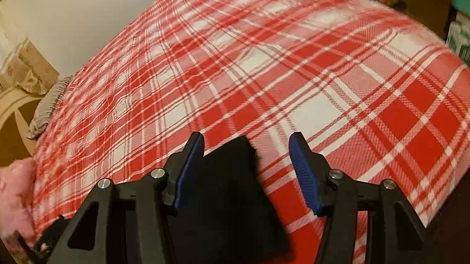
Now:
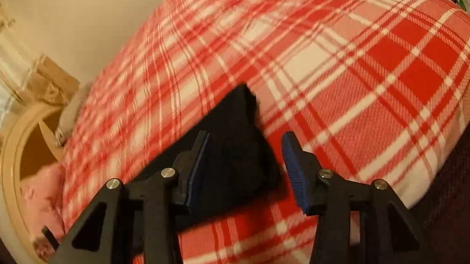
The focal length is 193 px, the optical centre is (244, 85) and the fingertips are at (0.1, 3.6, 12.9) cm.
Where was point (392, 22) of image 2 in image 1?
[404, 83]
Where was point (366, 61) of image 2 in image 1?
[377, 125]
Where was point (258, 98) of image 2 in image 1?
[259, 151]
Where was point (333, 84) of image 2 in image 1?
[344, 147]
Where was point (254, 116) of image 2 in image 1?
[256, 167]
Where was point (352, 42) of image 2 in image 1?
[364, 100]
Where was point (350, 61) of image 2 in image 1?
[362, 123]
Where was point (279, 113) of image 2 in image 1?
[283, 169]
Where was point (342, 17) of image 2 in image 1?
[354, 68]
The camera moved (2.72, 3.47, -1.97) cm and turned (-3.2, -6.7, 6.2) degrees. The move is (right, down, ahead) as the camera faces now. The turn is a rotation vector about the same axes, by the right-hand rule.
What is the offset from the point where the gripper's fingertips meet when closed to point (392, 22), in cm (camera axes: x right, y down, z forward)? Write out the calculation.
Match in image 1: (404, 83)
Lens distortion: too large to triangulate
Estimated depth: about 14.8 cm
Right of the camera: about 15.2 cm
Down from the camera: about -6.5 cm
Offset = (right, down, depth) - fingertips = (15.2, -6.5, 14.8) - (0.1, 3.6, 12.9) = (15.1, -10.1, 1.9) cm
Between the fingers? no
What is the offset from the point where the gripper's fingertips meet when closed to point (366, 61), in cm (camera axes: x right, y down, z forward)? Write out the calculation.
Match in image 1: (377, 125)
Lens distortion: too large to triangulate
Estimated depth: about 14.5 cm
Right of the camera: about 10.7 cm
Down from the camera: about -2.2 cm
Offset = (right, down, depth) - fingertips = (10.7, -2.2, 14.5) - (0.1, 3.6, 12.9) = (10.6, -5.8, 1.6) cm
Between the fingers? no
